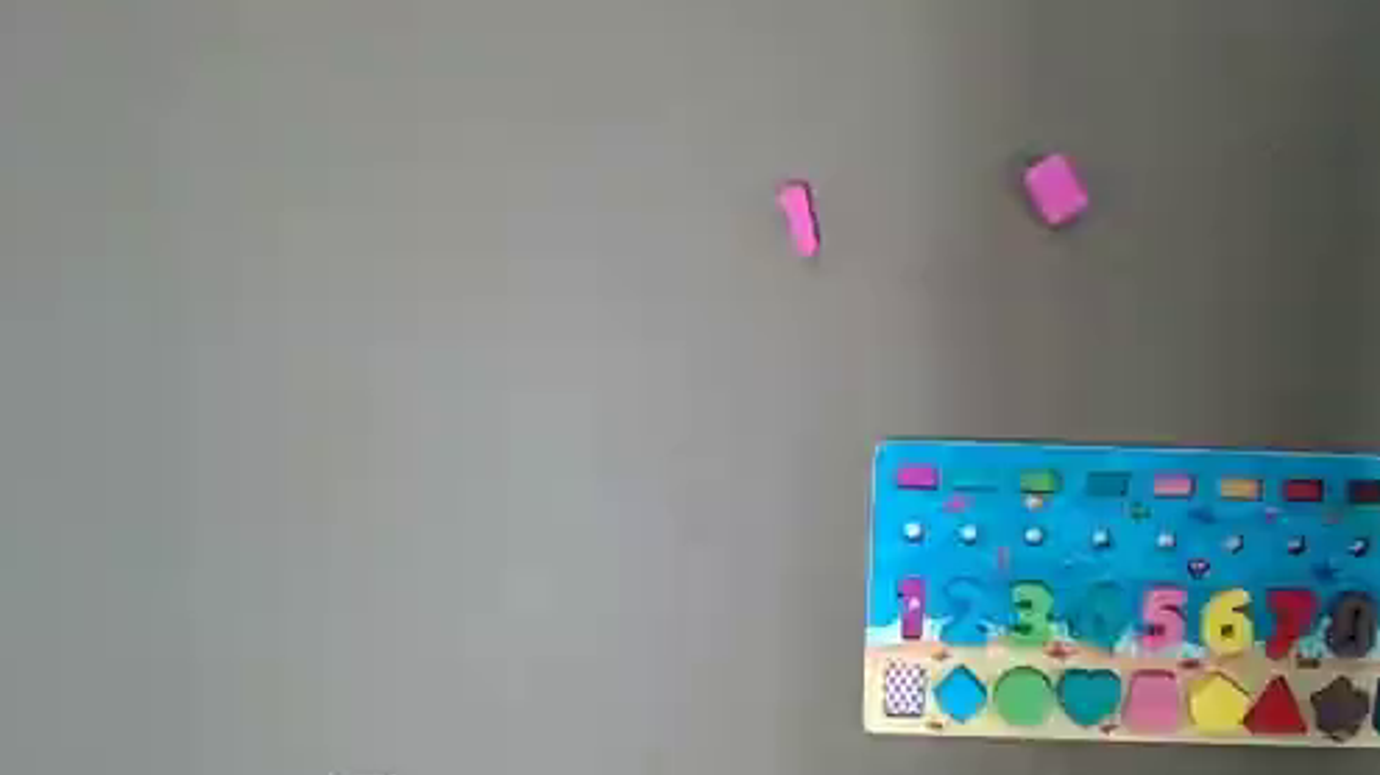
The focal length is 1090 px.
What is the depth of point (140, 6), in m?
0.585
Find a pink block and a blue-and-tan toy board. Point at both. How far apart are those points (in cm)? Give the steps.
Pink block: at (1049, 182), depth ≈ 58.4 cm
Blue-and-tan toy board: at (1063, 589), depth ≈ 63.4 cm
Offset in the image plane ≈ 22.8 cm
Depth offset = 63.4 − 58.4 = 5.0 cm
Distance = √(offset in the image plane² + depth offset²) = √(22.8² + 5.0²) = 23.3 cm
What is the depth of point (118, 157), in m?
0.599
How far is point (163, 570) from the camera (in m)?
0.642
